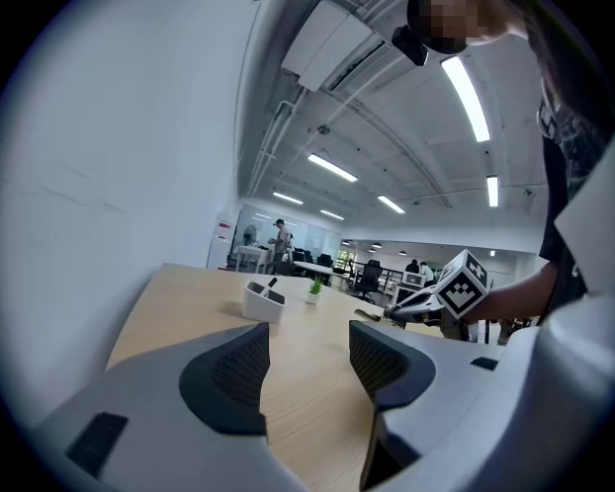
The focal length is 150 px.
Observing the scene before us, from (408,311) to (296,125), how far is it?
3.874 metres

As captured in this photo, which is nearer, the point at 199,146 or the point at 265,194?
the point at 199,146

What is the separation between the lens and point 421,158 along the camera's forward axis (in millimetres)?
2530

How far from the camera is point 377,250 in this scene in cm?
549.6

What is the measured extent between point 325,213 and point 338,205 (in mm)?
712

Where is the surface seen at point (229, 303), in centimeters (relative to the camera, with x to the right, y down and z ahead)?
(-25.6, 19.0, 44.2)

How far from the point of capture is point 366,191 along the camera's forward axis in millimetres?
5058

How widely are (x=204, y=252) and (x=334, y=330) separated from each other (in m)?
2.118

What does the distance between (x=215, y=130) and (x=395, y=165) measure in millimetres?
4041

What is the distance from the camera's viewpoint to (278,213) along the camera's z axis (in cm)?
512.9

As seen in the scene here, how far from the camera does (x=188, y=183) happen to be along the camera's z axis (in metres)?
0.799

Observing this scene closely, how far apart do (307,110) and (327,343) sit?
3556 mm

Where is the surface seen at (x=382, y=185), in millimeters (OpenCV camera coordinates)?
(2458, -2023, 4450)

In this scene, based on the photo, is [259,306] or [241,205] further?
[241,205]

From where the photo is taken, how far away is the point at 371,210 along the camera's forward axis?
574.8 cm

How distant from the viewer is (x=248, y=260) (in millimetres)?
4090

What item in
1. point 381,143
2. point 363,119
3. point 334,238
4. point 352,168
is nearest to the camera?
point 363,119

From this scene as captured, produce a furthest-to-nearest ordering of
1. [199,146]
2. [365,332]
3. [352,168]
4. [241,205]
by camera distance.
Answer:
[241,205] → [352,168] → [199,146] → [365,332]

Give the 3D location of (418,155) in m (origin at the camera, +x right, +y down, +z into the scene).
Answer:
(2.375, -1.958, 2.484)

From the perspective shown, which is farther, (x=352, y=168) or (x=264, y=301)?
(x=352, y=168)

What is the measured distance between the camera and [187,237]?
1.060 meters

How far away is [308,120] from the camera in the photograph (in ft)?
8.571

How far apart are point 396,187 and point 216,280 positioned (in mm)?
5325
